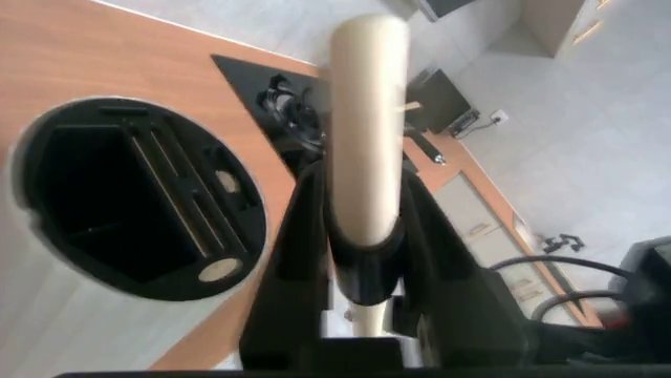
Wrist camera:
The spot at (470, 149) sits 2.01 m from the camera.
The range from the camera to the spot at (224, 277) is 0.19 m.
Between the spot at (503, 57) and the spot at (254, 243), the greater distance from the camera belongs to the spot at (503, 57).
